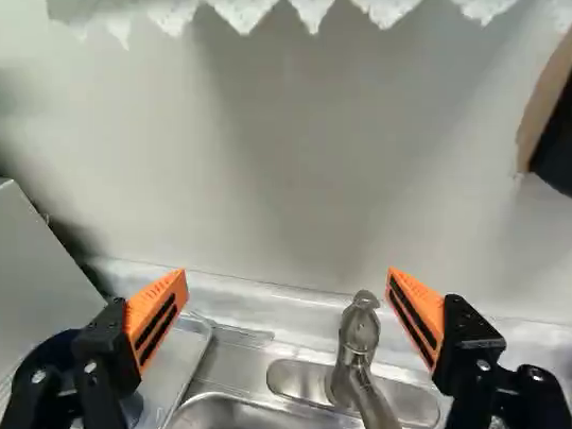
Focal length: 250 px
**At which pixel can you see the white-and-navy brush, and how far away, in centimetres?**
I can't answer that: there isn't a white-and-navy brush in the photo.

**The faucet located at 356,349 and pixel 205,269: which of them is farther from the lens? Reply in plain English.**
Of the faucet located at 356,349 and pixel 205,269, the more distant from the viewpoint is pixel 205,269.

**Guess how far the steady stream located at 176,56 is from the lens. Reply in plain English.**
I'd need a view that shows the steady stream, and this one doesn't.

